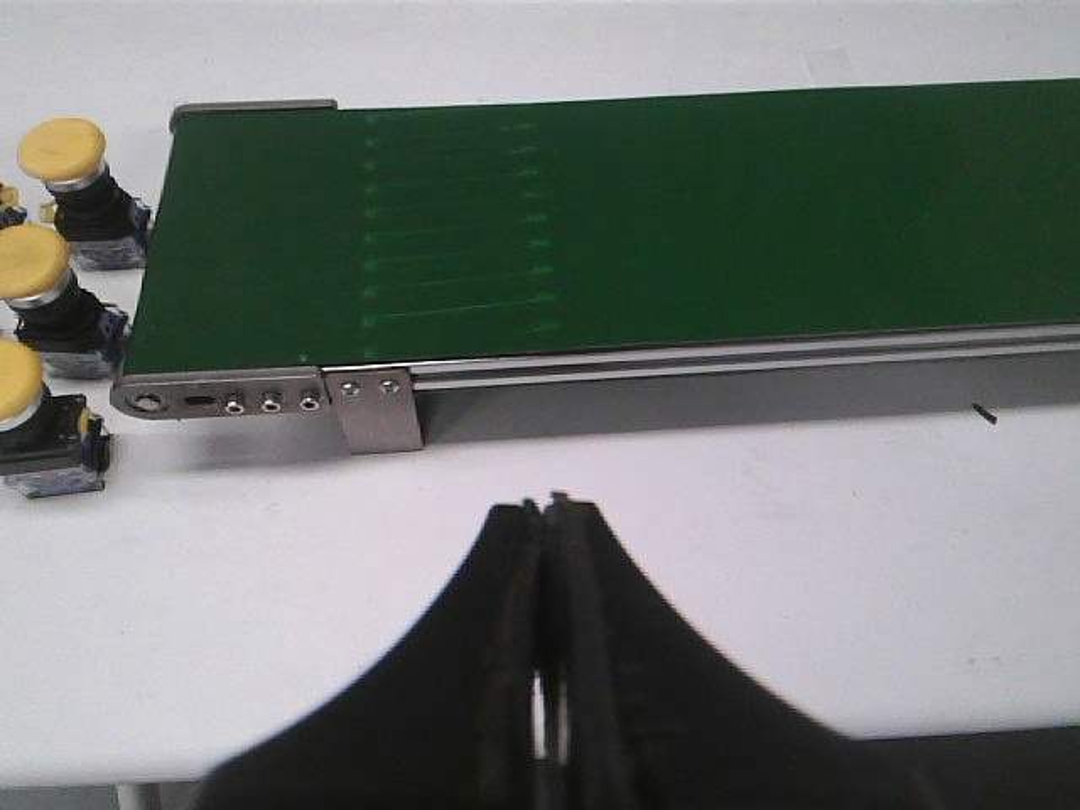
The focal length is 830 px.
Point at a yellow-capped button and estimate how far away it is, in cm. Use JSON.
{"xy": [61, 151], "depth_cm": 37.8}
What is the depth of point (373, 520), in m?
0.367
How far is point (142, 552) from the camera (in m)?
0.356
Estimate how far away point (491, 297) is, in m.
0.347
